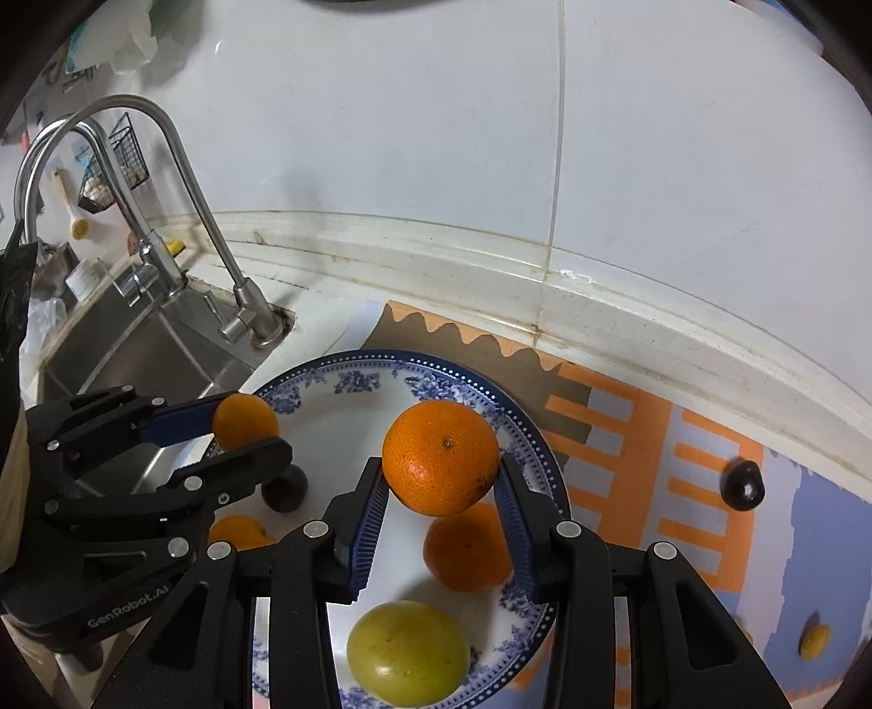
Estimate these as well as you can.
Operator: I'm wondering how far the green fruit located at (407, 649) is from the mat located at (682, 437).
Robot: 18.6 centimetres
Operator: Determine whether the orange is wider than 2 centimetres.
Robot: Yes.
Operator: Which is at less depth: the mat or the orange?
Robot: The orange is closer.
